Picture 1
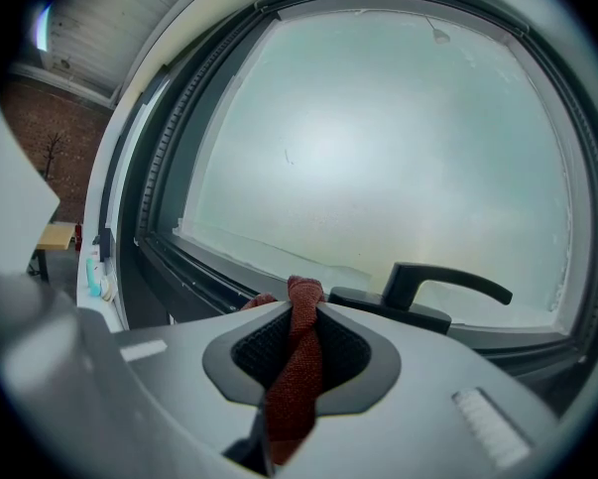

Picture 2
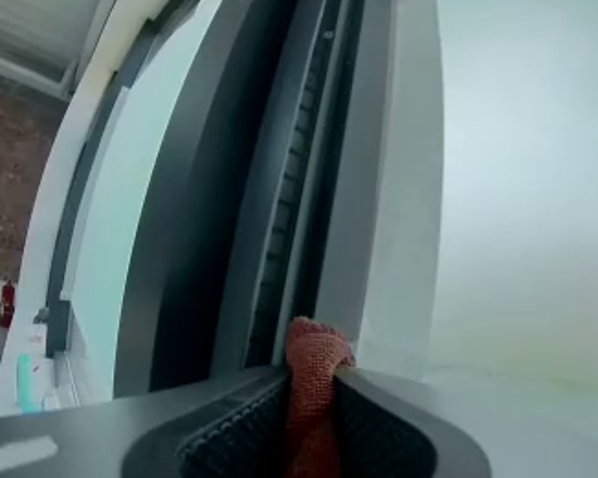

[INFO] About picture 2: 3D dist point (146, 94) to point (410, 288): 130 cm
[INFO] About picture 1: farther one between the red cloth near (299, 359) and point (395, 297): point (395, 297)
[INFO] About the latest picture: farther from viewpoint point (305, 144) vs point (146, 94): point (146, 94)
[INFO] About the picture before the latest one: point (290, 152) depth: 19 cm
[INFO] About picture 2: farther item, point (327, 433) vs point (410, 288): point (410, 288)
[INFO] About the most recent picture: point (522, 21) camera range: 14 cm
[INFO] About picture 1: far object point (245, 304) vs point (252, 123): point (252, 123)
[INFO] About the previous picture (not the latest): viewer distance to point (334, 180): 16 cm
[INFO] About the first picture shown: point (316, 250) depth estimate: 17 cm
